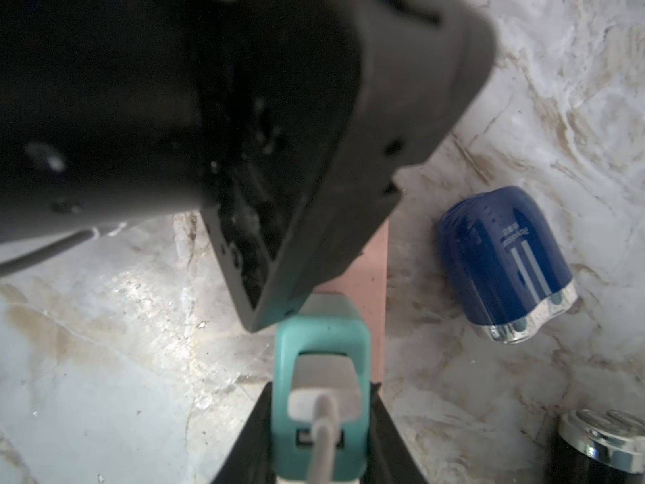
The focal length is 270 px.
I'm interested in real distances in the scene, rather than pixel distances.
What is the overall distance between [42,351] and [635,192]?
35.1cm

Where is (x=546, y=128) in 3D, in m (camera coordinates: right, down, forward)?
(0.139, -0.066, 0.170)

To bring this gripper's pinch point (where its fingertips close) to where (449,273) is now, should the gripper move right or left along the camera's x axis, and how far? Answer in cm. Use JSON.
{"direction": "right", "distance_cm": 7.0}

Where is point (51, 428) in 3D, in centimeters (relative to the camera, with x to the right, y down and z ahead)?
(-12.6, 8.0, 12.4)

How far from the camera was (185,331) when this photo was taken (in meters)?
0.134

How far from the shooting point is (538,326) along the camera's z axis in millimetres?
131

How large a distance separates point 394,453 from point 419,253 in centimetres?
10.7

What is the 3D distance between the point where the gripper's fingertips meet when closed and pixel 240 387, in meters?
0.063

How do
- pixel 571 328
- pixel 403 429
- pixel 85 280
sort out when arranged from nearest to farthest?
pixel 85 280
pixel 403 429
pixel 571 328

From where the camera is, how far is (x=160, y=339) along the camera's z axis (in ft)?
0.432

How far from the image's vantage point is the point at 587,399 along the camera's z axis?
0.179m

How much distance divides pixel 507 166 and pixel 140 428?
24.0 centimetres

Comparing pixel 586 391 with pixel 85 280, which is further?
pixel 586 391

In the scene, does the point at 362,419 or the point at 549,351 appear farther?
the point at 549,351

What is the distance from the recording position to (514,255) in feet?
0.426

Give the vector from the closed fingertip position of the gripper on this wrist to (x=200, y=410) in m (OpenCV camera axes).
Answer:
(-0.060, 0.029, 0.040)

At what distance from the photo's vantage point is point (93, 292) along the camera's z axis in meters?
0.126

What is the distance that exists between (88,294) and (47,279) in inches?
0.71

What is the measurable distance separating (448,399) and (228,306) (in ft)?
0.444

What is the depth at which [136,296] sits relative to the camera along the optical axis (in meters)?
0.129

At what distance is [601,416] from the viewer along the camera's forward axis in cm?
16.3

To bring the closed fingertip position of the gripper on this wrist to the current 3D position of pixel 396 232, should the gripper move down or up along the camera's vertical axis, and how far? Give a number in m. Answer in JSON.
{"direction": "up", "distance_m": 0.055}

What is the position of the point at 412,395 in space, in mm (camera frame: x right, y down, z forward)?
(51, 81, 156)

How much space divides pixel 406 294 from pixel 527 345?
87 millimetres

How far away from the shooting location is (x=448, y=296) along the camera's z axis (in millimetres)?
159

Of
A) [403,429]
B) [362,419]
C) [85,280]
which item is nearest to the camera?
[362,419]

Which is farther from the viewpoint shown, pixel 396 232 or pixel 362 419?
pixel 396 232
